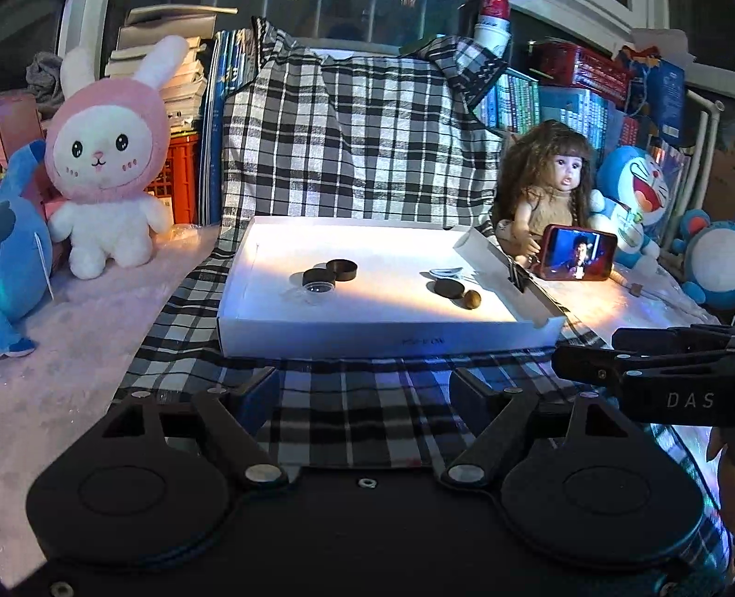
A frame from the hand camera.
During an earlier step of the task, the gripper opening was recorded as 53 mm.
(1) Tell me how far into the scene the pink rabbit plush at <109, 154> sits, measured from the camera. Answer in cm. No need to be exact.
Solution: Roughly 27 centimetres
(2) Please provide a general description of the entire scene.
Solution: A shallow white box holding several small, mostly dark round items rests on a black and white plaid cloth. Soft toys, a long-haired doll, a lit phone screen and stacks of books surround it. Black gripper hardware occupies the foreground.
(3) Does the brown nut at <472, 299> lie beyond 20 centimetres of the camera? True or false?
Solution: True
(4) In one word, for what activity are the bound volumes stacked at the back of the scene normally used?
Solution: Reading
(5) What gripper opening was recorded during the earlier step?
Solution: The recorded gripper opening was 53 mm.
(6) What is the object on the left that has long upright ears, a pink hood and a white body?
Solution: It is a plush rabbit toy.
